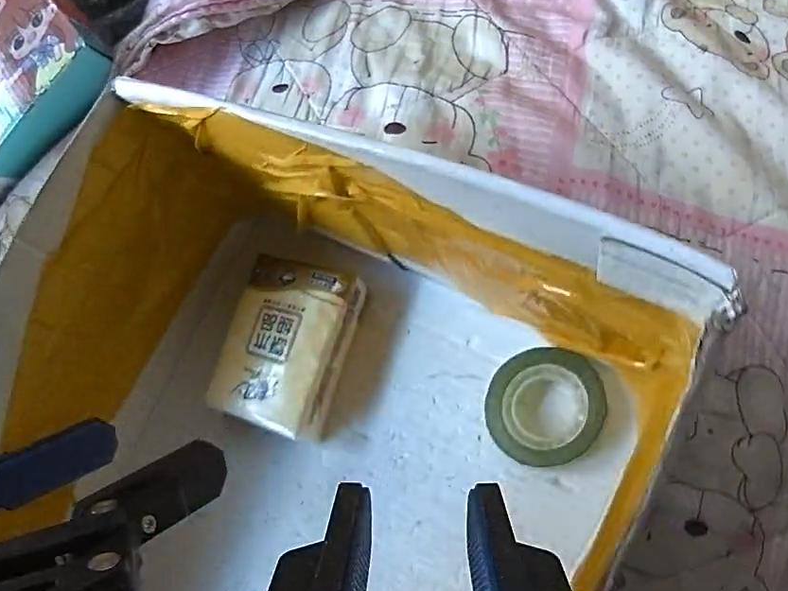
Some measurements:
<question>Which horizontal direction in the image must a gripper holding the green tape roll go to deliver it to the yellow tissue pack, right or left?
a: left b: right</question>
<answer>a</answer>
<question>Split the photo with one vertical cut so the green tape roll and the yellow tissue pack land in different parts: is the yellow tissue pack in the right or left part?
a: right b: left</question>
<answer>b</answer>
